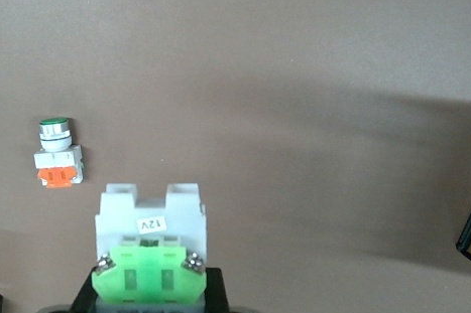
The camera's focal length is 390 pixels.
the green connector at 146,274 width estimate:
0.021 metres
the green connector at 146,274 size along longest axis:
0.037 metres
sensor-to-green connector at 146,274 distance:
0.131 metres
